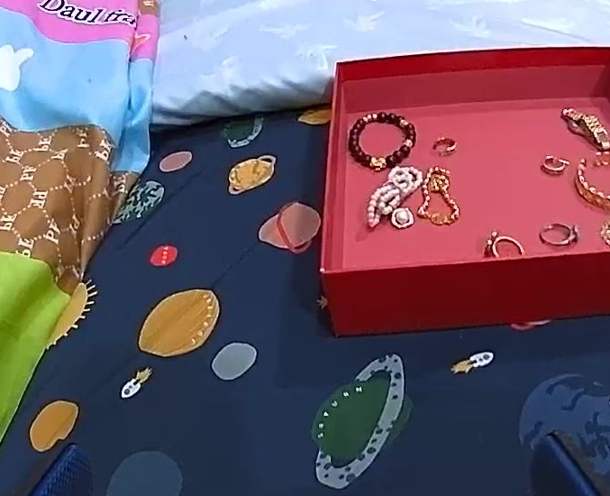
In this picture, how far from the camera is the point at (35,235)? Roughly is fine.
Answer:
35 cm
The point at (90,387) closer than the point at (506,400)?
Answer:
no
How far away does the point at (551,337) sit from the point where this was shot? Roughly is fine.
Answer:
26 cm
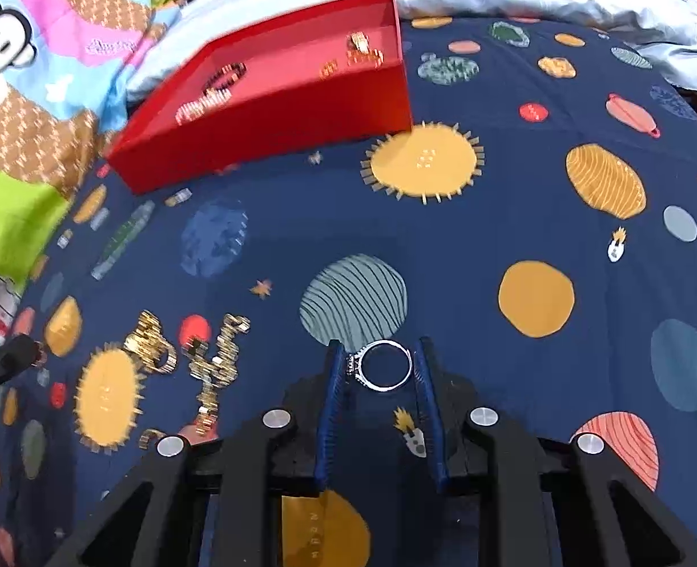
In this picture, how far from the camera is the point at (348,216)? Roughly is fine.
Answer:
18 cm
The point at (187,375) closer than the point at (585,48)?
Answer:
yes
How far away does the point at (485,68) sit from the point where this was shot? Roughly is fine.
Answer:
23 cm
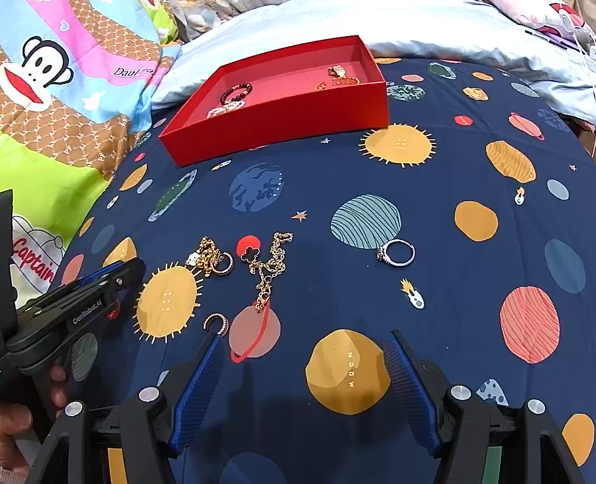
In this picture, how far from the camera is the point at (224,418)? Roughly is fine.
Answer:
14 cm
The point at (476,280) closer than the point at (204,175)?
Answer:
yes
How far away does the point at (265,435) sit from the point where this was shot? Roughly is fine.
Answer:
13 cm
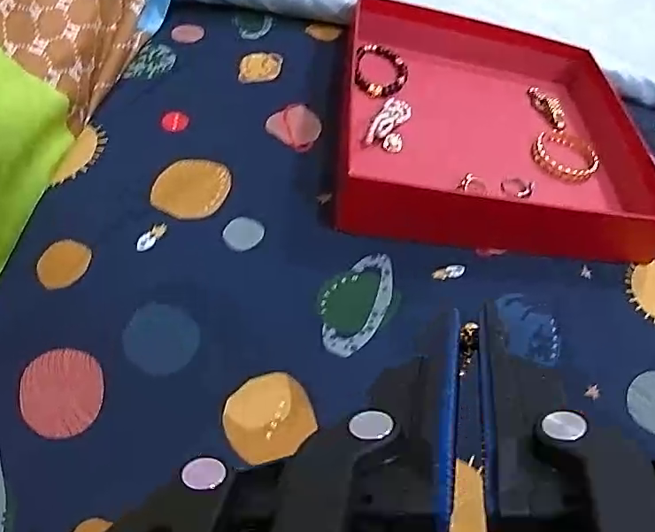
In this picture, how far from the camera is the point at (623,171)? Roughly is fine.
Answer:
39 cm
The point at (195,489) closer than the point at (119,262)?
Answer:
yes
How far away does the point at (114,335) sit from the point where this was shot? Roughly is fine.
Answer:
27 cm
